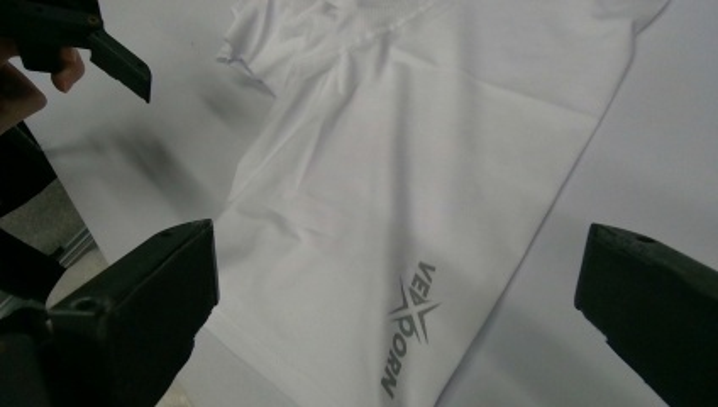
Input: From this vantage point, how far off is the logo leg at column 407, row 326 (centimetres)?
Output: 18.7 cm
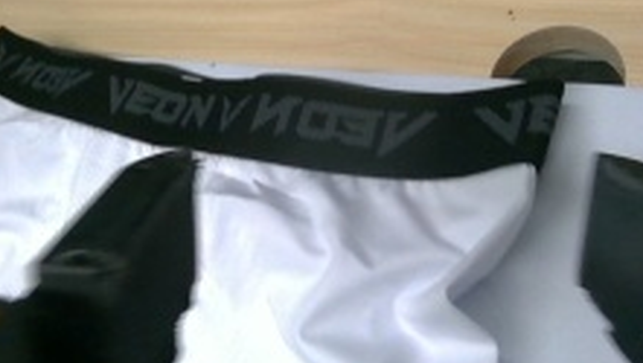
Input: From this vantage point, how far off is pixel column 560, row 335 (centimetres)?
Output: 19.0 cm
